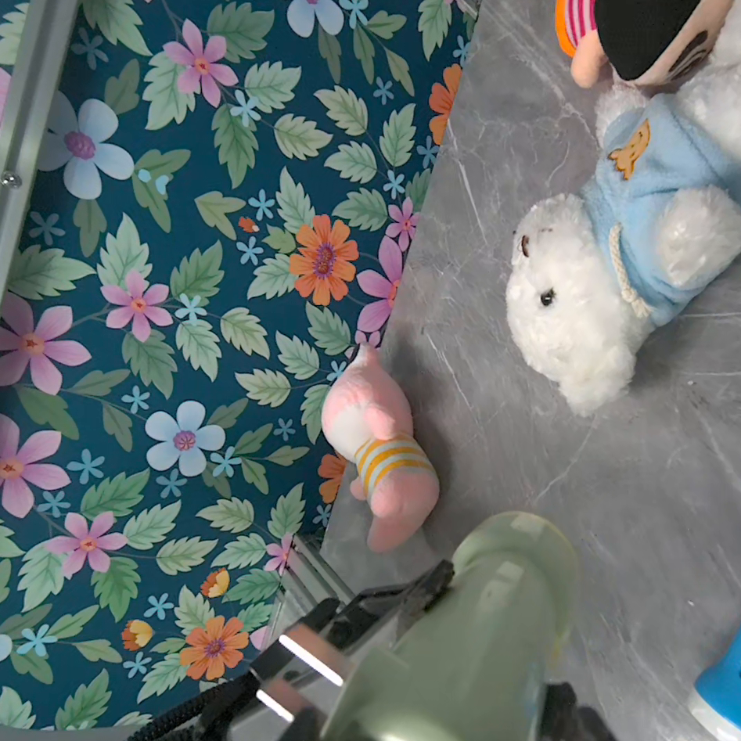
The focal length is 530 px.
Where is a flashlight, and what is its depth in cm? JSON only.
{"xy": [454, 696], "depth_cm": 9.8}
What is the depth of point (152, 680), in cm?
66.1
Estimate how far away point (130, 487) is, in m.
0.590
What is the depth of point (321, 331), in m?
0.678
